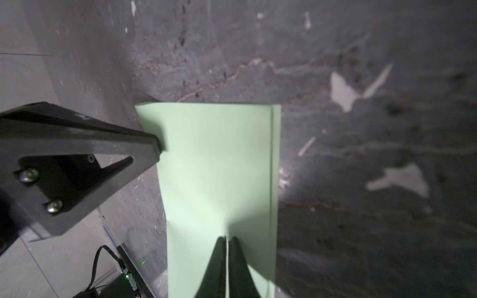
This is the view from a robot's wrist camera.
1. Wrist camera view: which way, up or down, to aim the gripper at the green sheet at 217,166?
In the wrist camera frame, the gripper points at the green sheet at 217,166 by going up.
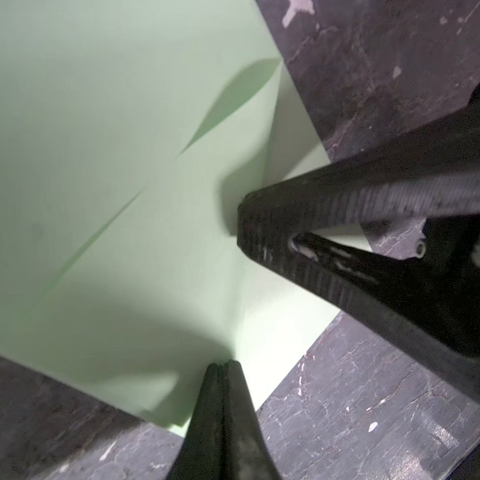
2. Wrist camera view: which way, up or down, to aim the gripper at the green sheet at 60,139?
In the wrist camera frame, the gripper points at the green sheet at 60,139 by going up.
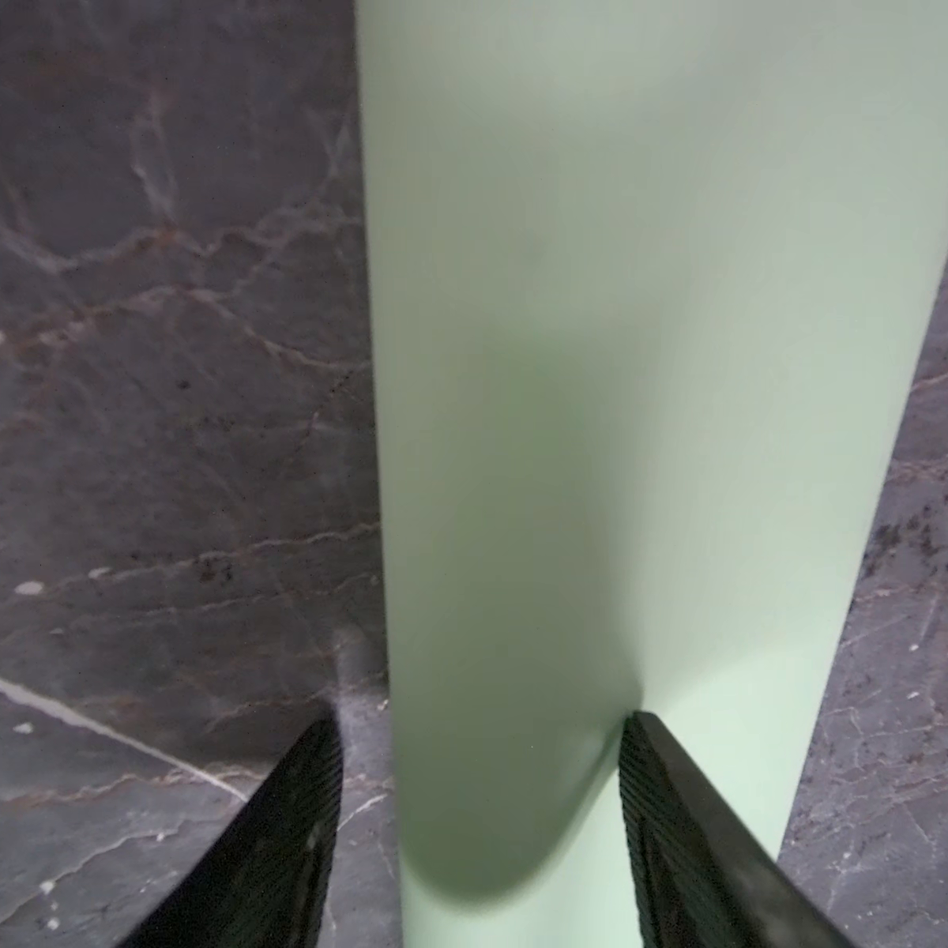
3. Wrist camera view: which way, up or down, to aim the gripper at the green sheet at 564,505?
In the wrist camera frame, the gripper points at the green sheet at 564,505 by going up.
